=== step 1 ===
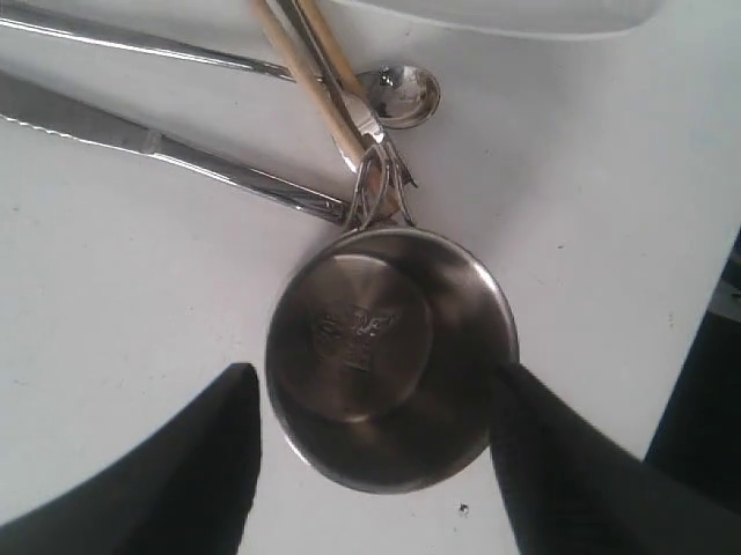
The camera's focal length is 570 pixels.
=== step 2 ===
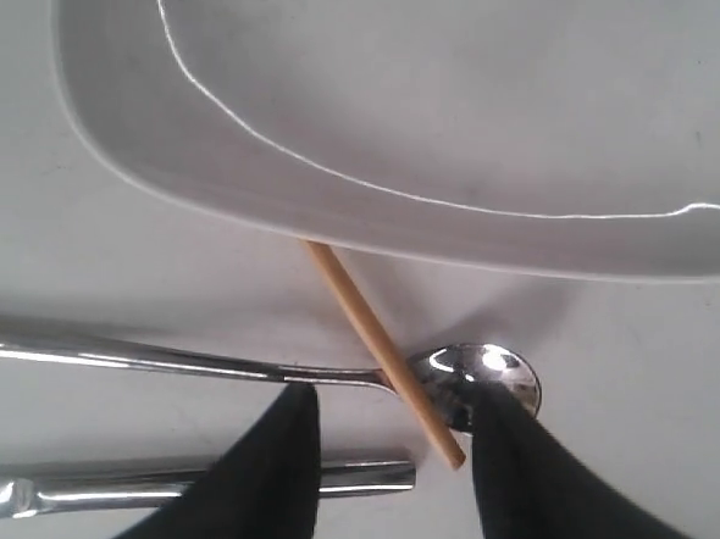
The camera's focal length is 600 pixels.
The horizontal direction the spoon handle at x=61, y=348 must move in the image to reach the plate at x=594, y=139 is right.
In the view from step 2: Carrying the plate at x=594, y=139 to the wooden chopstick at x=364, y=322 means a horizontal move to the left in the frame.
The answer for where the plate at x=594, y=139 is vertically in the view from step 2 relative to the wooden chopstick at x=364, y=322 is up.
